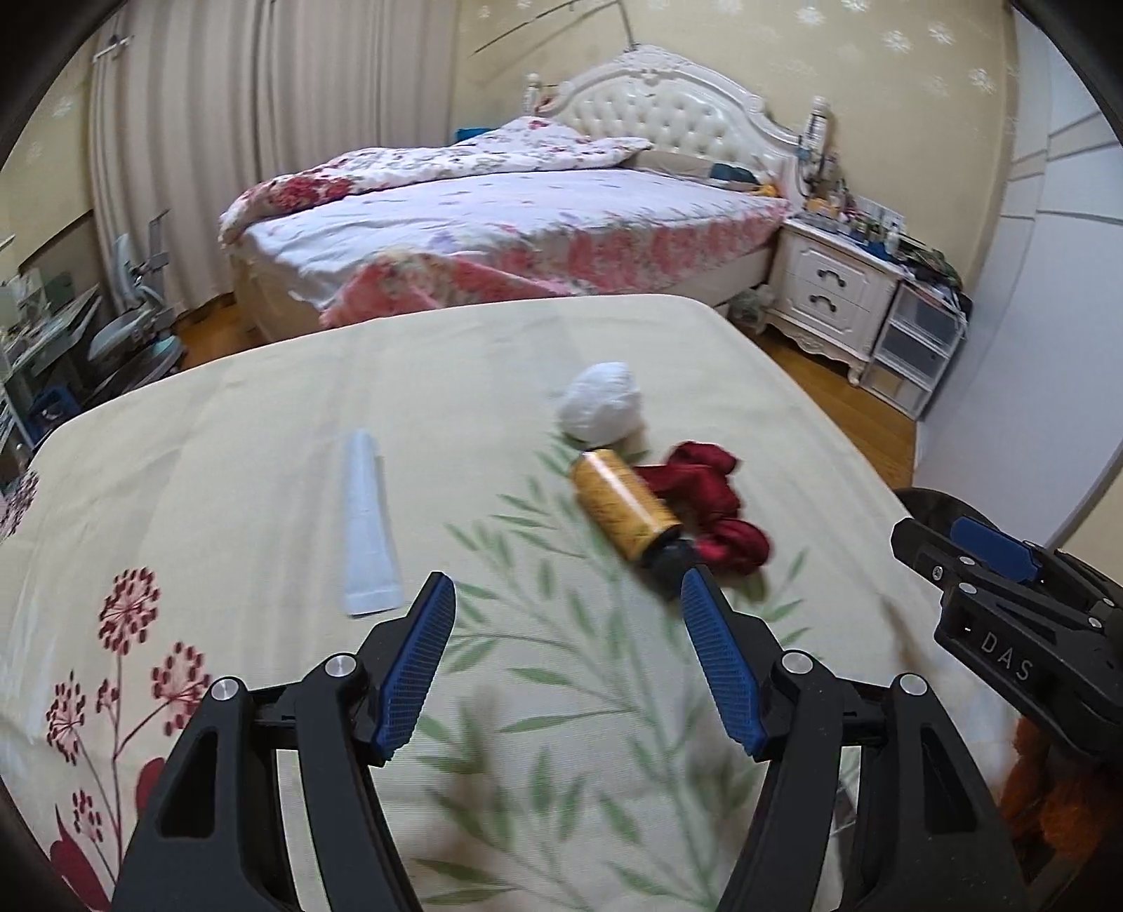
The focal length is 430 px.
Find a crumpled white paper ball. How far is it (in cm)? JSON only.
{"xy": [601, 413], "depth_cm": 20.2}
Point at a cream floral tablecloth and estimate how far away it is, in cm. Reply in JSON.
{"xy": [281, 392], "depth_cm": 24.7}
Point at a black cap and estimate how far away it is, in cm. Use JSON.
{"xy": [670, 562], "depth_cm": 15.7}
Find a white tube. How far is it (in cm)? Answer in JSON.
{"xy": [366, 527], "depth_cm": 17.2}
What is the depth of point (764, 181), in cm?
151.9
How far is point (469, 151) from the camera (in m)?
1.606
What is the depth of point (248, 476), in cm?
19.3
